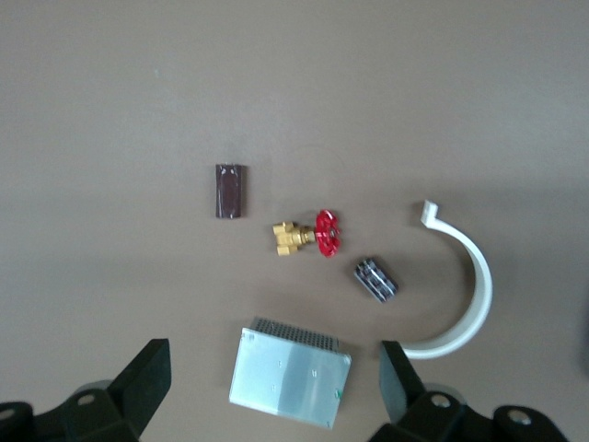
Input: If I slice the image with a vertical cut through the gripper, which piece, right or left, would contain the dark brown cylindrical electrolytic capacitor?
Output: left
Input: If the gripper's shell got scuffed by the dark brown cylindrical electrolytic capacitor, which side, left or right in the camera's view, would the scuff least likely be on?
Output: right
